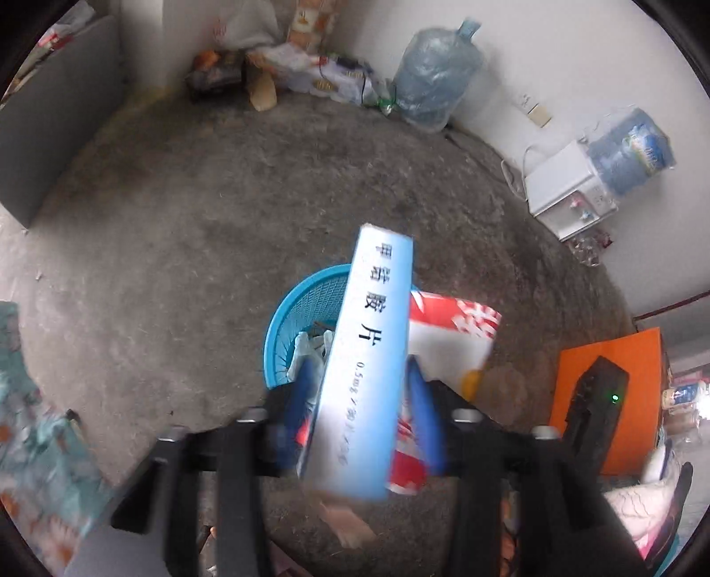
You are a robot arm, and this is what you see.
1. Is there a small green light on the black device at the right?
Yes, there is.
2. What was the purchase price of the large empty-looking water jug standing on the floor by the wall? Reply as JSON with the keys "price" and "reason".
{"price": null, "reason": "The photo can't show what the jug cost."}
3. How much farther than the point at (439, 466) is the point at (491, 211) from the camera in centimetres?
79.1
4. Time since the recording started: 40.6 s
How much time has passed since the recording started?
40.6 s have passed since the recording started.
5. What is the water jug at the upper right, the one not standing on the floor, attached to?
A small white dispenser
